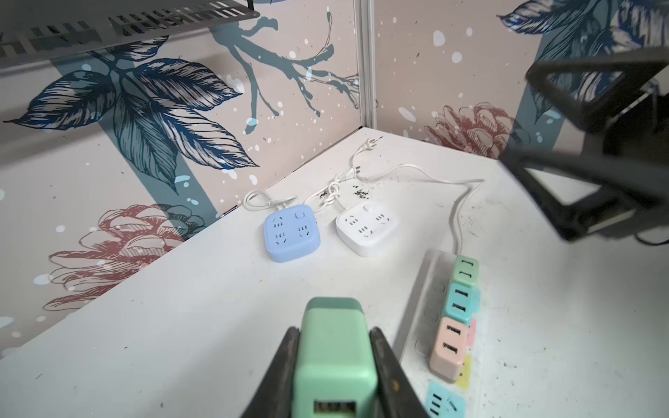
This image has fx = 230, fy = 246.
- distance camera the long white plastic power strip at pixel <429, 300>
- 30.8 cm
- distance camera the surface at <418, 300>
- 34.1 cm
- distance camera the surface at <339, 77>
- 70.7 cm
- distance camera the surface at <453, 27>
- 53.3 cm
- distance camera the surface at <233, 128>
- 54.0 cm
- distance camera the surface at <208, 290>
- 40.4 cm
